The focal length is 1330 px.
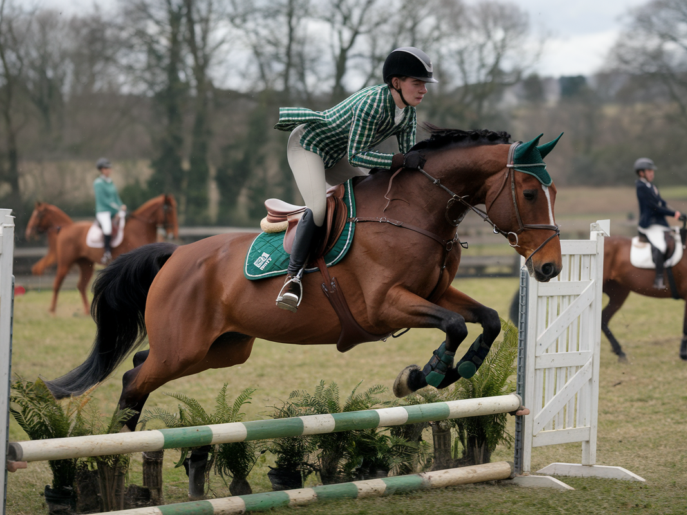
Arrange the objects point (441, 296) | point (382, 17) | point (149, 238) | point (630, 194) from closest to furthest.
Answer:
1. point (441, 296)
2. point (149, 238)
3. point (382, 17)
4. point (630, 194)

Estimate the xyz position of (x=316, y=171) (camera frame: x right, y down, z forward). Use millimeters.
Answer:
(-139, -441, 6804)

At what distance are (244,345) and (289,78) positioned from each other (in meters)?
29.2

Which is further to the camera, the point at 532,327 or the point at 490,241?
the point at 490,241

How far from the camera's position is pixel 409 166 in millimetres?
6593

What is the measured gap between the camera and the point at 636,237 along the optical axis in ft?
56.5

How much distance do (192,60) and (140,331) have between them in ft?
92.0

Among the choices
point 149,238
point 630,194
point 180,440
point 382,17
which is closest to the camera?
point 180,440

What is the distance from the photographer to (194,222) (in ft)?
125

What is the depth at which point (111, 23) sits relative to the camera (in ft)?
114

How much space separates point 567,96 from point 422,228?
39680 mm

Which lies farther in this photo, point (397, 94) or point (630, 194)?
point (630, 194)

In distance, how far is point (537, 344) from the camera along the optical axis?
748 centimetres

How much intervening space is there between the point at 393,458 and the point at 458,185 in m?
1.68

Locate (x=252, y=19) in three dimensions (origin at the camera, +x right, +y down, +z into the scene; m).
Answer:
(-2.46, -6.39, 35.67)

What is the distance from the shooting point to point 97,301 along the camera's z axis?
817cm

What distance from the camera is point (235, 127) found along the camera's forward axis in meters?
38.2

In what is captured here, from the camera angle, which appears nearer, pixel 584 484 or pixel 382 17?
pixel 584 484

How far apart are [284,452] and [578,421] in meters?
1.89

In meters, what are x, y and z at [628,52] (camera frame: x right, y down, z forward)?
(9.67, -6.97, 44.91)

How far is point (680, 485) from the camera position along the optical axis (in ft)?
24.0

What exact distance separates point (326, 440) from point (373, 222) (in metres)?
1.35

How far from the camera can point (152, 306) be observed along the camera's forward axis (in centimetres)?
751
